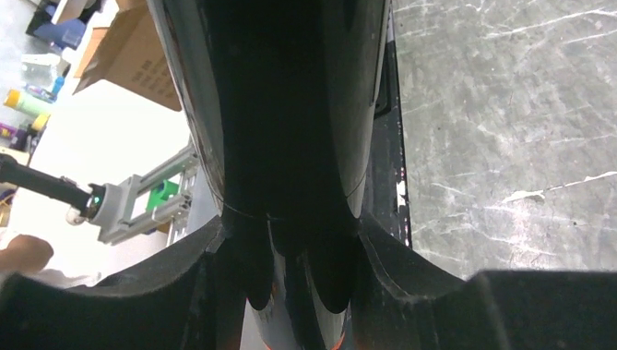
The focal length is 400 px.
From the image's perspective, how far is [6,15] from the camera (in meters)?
2.50

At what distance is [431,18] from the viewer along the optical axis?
52.1cm

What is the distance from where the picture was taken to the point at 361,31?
0.220ft

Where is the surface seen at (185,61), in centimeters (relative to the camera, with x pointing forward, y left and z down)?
(7.0, 2.2, -2.0)

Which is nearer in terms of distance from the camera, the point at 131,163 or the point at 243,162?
the point at 243,162

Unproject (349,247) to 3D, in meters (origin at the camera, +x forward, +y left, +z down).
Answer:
(0.109, -0.011, 0.019)

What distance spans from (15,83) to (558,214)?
2.96m

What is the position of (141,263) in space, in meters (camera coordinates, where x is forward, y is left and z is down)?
(0.086, 0.035, 0.019)

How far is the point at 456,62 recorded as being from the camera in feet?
1.52

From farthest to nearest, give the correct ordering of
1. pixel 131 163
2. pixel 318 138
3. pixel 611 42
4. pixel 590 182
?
1. pixel 131 163
2. pixel 611 42
3. pixel 590 182
4. pixel 318 138

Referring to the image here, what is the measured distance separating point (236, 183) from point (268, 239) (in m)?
0.02

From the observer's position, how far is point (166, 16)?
0.215 feet

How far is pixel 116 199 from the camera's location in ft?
3.18

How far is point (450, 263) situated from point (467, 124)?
14.9cm

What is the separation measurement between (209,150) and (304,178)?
2.1 centimetres

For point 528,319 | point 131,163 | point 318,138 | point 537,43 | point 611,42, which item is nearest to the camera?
point 528,319

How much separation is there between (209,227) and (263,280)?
0.02m

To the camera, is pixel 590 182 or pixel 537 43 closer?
pixel 590 182

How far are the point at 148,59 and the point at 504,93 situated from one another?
31.64 inches

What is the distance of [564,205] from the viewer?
0.33 m

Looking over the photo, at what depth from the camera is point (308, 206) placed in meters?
0.09

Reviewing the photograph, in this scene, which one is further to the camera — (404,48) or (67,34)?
(67,34)

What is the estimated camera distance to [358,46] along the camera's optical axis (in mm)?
69
